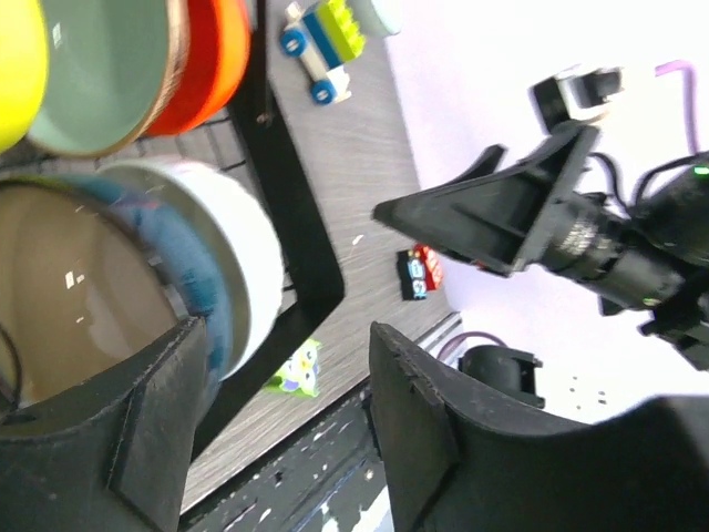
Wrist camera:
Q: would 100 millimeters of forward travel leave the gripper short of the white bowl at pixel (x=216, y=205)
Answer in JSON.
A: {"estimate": false}
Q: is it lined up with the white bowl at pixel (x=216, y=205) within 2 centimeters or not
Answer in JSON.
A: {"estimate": false}
